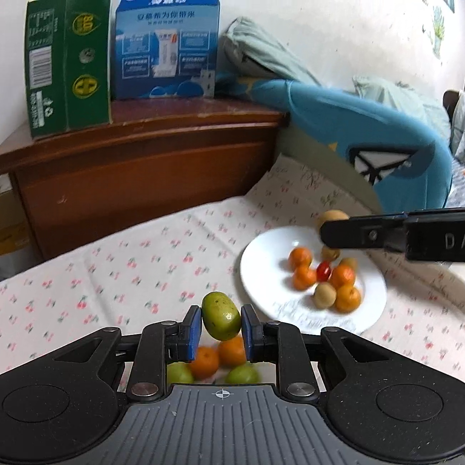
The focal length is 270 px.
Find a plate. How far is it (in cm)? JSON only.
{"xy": [259, 265], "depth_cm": 34.9}
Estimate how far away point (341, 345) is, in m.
0.083
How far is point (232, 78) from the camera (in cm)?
56.2
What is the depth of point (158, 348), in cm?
8.5
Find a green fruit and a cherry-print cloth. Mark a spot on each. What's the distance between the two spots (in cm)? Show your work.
Green fruit: pixel (221, 320), depth ≈ 14.6 cm
Cherry-print cloth: pixel (116, 272), depth ≈ 32.3 cm
Gap across the image ≈ 13.7 cm
Depth gap = 32.3 − 14.6 = 17.7 cm
Straight-line distance = √(gap across the image² + depth gap²) = √(13.7² + 17.7²) = 22.4 cm
